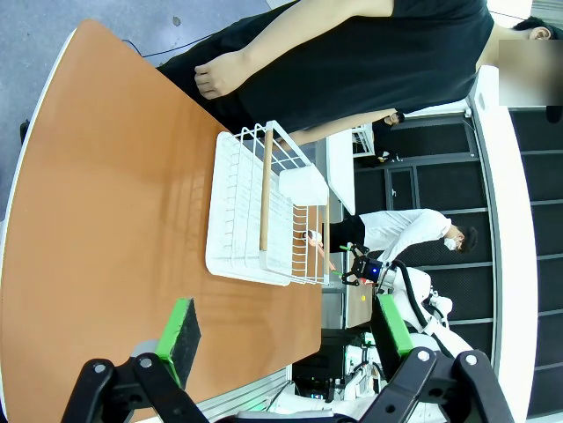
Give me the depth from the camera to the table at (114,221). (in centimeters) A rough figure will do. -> 40cm
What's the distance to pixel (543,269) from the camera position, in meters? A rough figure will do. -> 2.58m
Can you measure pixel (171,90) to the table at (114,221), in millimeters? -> 267mm
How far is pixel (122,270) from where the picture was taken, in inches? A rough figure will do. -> 16in
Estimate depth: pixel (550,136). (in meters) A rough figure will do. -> 2.81m
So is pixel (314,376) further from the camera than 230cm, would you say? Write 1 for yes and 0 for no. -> 0
